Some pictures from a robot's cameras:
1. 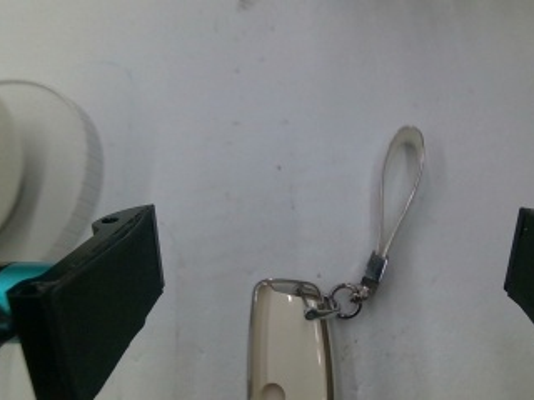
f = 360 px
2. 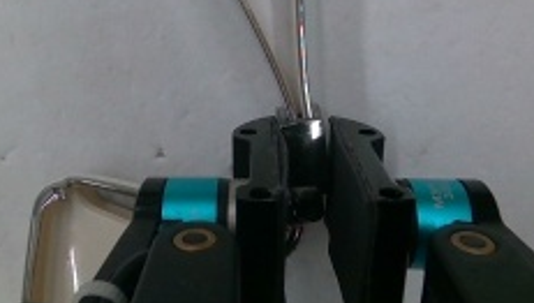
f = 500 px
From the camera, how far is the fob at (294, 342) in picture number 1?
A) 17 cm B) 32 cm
A)

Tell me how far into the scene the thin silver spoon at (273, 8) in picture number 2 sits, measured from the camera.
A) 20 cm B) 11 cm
B)

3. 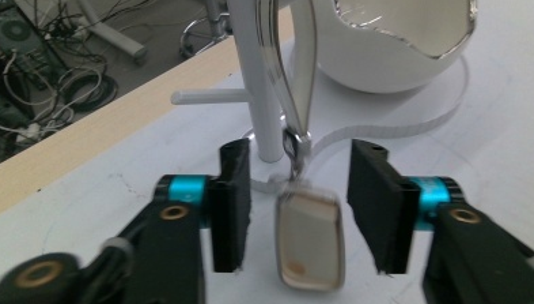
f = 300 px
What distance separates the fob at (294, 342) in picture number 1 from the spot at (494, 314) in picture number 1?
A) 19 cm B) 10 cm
B)

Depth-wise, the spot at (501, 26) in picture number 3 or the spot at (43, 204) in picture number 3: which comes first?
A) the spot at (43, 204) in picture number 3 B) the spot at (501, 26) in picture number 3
A)

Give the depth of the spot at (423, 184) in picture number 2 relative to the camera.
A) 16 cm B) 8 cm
B)

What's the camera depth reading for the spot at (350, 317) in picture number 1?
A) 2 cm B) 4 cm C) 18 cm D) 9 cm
C)

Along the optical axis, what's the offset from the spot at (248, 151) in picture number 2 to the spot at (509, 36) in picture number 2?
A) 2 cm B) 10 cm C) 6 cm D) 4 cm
A)

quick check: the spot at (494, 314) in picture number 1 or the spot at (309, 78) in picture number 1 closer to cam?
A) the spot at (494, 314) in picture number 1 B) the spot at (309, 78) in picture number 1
A)

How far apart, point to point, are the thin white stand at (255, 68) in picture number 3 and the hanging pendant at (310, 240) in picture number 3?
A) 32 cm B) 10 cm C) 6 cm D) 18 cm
B)

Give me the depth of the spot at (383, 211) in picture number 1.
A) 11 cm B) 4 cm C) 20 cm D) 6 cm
C)

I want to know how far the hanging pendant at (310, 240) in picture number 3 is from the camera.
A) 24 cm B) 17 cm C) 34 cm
B)

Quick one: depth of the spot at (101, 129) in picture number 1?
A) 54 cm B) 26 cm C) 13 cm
B)

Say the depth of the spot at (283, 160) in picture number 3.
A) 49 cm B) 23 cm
B)

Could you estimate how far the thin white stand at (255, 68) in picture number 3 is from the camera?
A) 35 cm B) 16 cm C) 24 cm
B)

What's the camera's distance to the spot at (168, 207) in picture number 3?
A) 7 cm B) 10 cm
A)

